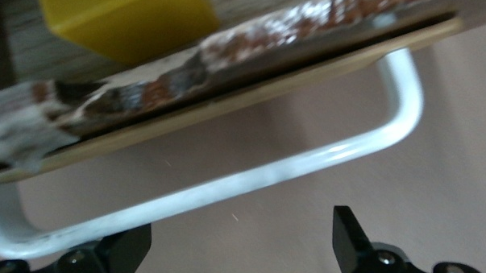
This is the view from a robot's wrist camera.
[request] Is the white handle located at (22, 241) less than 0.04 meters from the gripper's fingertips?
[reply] no
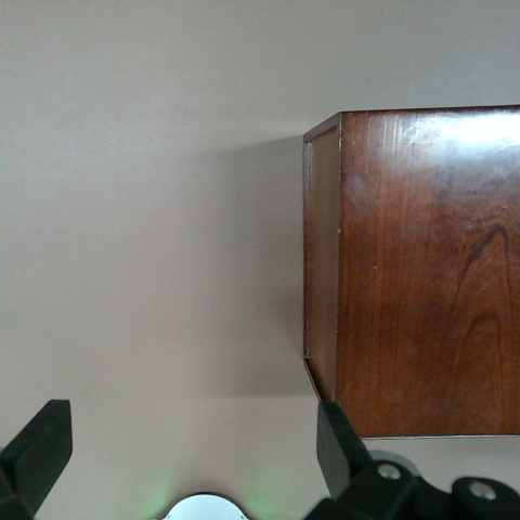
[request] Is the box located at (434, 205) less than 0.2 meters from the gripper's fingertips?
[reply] no
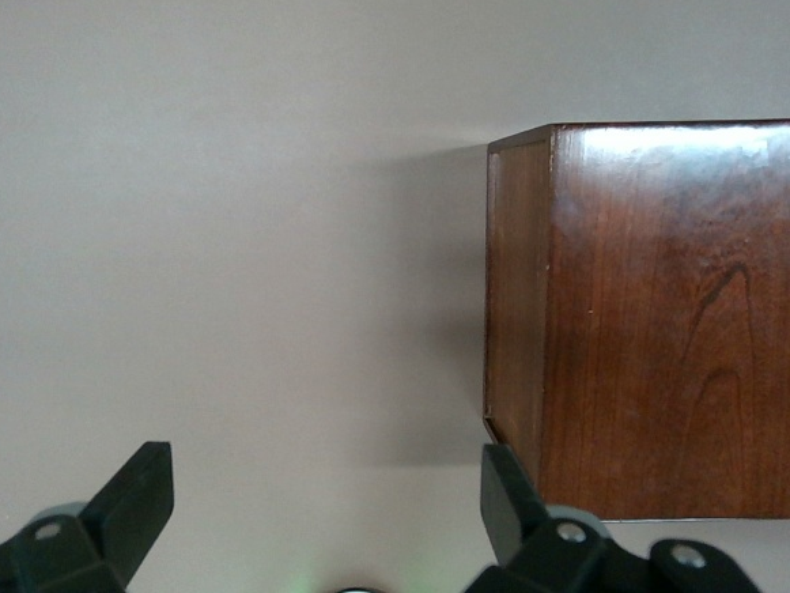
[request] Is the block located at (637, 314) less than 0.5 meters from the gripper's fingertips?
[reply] yes
